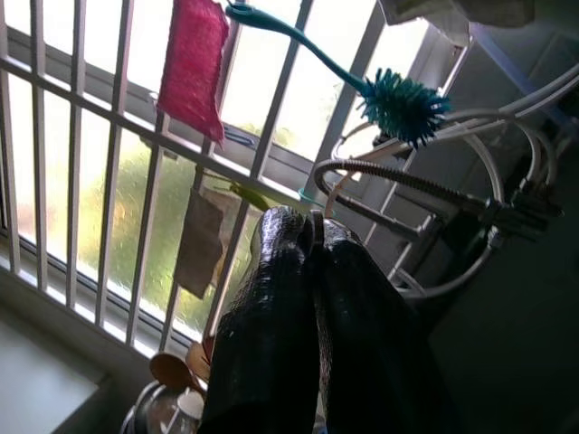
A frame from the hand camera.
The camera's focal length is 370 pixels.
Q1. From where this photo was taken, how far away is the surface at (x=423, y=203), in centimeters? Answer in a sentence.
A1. Relative to the camera, the surface at (x=423, y=203) sits at a depth of 49.4 cm.

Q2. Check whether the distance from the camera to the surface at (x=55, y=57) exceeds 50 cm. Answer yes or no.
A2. Yes.

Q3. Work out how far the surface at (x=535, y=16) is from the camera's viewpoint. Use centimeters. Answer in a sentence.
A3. The surface at (x=535, y=16) is at a depth of 30.3 cm.

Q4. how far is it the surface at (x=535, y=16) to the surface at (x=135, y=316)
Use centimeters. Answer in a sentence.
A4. The Euclidean distance from the surface at (x=535, y=16) to the surface at (x=135, y=316) measures 92.4 cm.

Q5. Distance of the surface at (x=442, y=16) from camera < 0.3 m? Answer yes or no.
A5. No.

